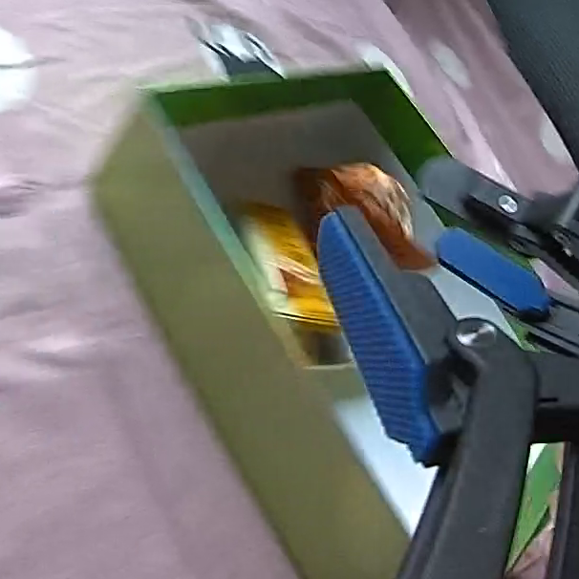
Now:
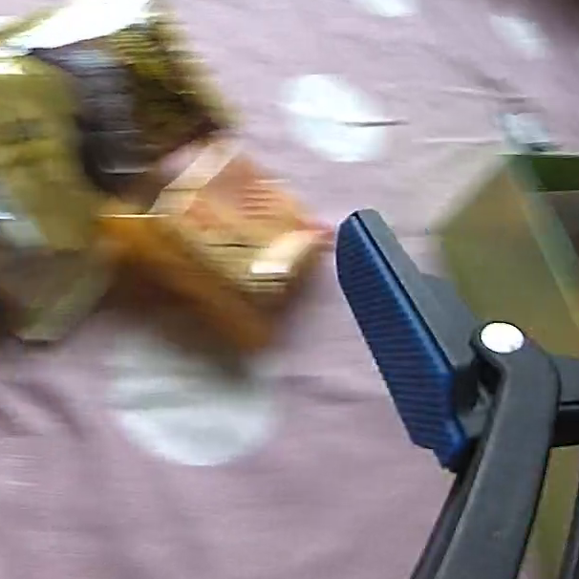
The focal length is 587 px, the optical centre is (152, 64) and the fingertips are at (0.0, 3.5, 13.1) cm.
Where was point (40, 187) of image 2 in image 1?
out of view
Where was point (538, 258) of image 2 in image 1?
[190, 212]
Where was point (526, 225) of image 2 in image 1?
[174, 169]
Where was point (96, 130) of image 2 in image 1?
out of view
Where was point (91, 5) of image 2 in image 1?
out of view
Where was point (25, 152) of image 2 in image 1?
out of view
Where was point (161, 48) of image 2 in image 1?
out of view
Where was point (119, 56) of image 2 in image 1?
out of view
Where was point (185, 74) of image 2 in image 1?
out of view
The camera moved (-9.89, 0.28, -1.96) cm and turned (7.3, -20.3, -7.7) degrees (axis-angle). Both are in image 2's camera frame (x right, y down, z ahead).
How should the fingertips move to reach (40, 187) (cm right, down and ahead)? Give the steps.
Match in image 1: out of view, so can't triangulate
Depth by eye ≈ 21.5 cm
Right of the camera = (x - centre x) * depth / focal length = (40 - 152) * 21.5 / 587 = -4.1 cm
Down from the camera = (y - centre y) * depth / focal length = (187 - 64) * 21.5 / 587 = 4.5 cm
Offset = (right, down, depth) - fingertips = (-4.1, 4.5, 21.5) - (0.0, 3.5, 13.1) = (-4.1, 1.0, 8.4) cm
Is that point where the fingertips would close? no
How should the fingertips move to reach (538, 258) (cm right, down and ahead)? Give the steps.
Match in image 1: (190, 212)
Lens distortion: too large to triangulate
Depth by eye ≈ 22.2 cm
Right of the camera ≈ 18.2 cm
Down from the camera ≈ 9.2 cm
Offset = (right, down, depth) - fingertips = (18.2, 9.2, 22.2) - (0.0, 3.5, 13.1) = (18.2, 5.7, 9.1) cm
Is that point where the fingertips would close? no
